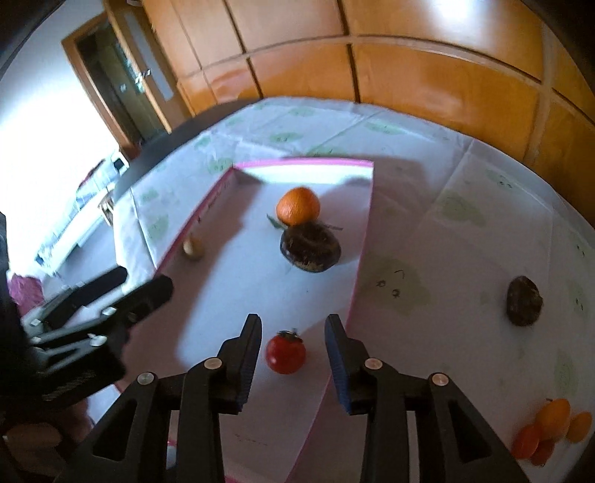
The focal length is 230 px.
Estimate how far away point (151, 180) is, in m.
0.428
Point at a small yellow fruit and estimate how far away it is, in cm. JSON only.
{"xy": [193, 247], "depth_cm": 21.9}
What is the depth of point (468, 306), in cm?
14.2
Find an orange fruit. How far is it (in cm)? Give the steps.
Position in the image: (298, 207)
Endpoints: (276, 211), (319, 200)
Span in pixels = √((319 − 276)² + (211 − 200)²) = 44 px
Actual span ≈ 4.0 cm
Distance from the camera = focal length × actual span ÷ span in pixels = 230 × 4.0 ÷ 44 = 20.9 cm
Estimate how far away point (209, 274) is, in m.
0.218
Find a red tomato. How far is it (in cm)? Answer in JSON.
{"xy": [286, 351], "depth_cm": 13.8}
